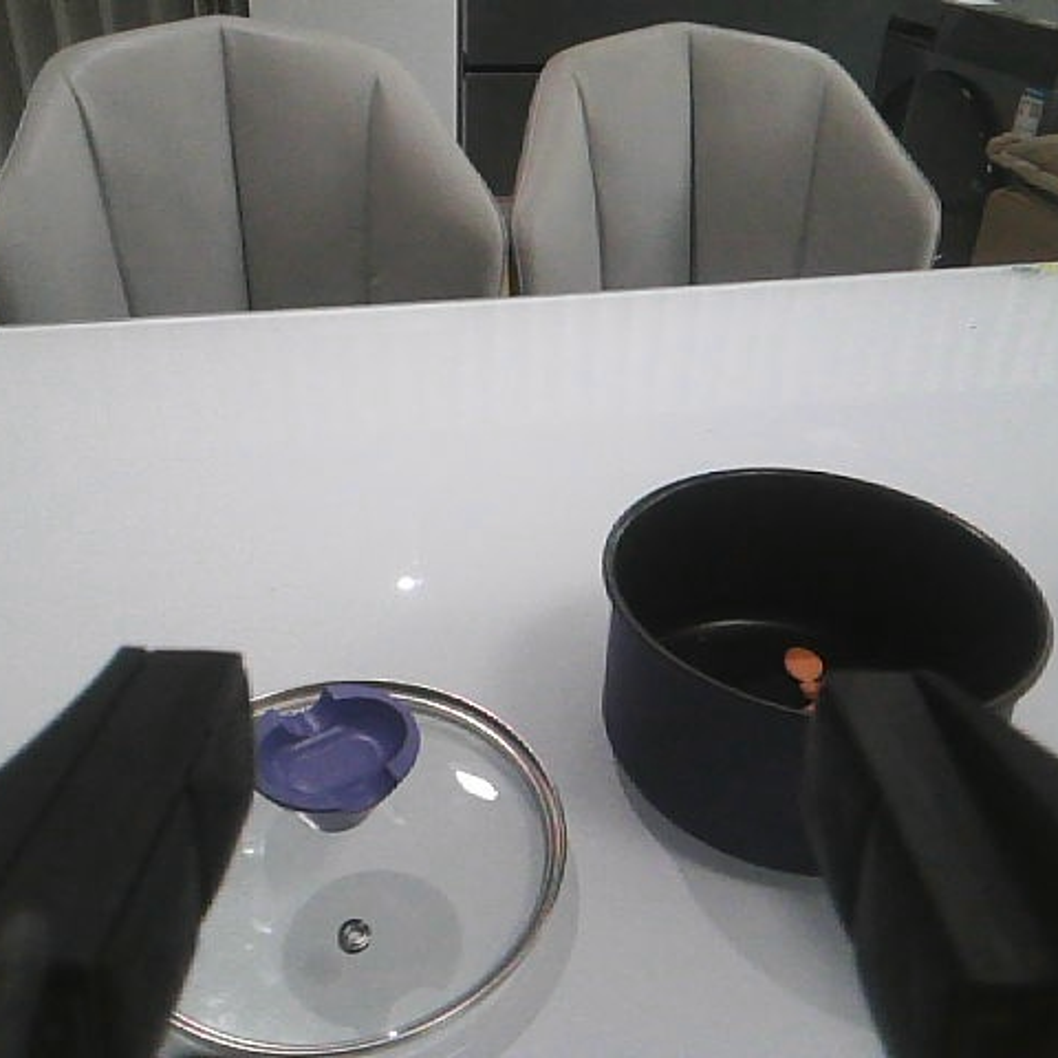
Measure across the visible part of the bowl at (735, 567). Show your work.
Actual span ≈ 17.8 cm
Edge pixels: (624, 769), (942, 509)
Apparent span = √((942 − 624)² + (769 − 509)²) = 411 px
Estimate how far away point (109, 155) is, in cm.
102.0
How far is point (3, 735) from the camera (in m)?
0.47
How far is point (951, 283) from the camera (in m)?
1.00
